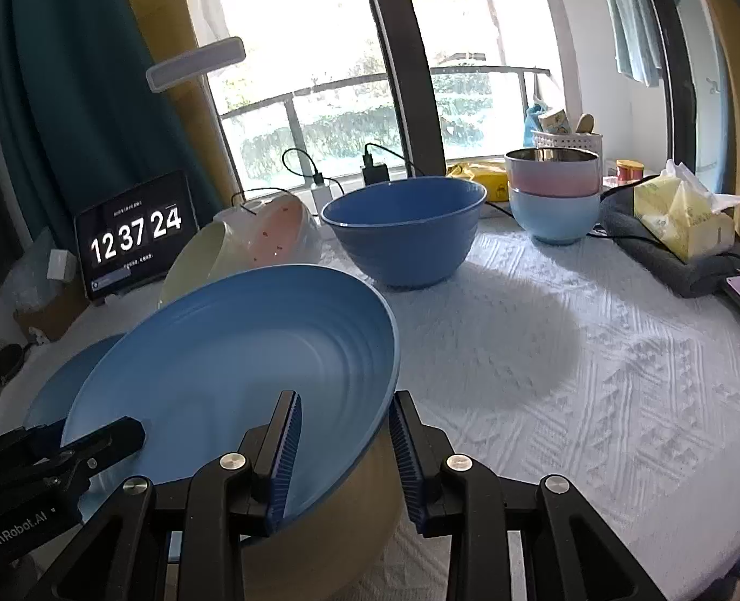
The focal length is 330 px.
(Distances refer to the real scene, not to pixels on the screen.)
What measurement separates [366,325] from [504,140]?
232.2cm

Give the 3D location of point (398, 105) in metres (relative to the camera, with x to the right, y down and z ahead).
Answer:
(0.064, -0.388, 0.580)

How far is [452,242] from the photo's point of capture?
27.1 cm

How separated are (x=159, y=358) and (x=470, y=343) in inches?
8.53

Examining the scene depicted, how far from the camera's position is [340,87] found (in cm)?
169.5

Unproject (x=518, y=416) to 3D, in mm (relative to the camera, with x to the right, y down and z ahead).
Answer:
(91, 69, 179)

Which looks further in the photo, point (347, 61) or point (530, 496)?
point (347, 61)

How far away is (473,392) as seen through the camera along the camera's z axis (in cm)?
20.3

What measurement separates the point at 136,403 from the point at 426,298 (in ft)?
0.820

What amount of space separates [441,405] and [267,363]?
0.110 m

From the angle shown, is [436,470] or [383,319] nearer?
[436,470]

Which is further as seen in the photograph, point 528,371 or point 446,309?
point 446,309

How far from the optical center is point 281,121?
1772 millimetres

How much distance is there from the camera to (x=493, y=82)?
172.9 cm

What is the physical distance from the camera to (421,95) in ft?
1.778

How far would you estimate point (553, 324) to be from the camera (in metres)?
0.239

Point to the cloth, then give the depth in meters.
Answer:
(564, 369), 0.198 meters

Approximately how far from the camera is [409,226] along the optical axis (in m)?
0.246
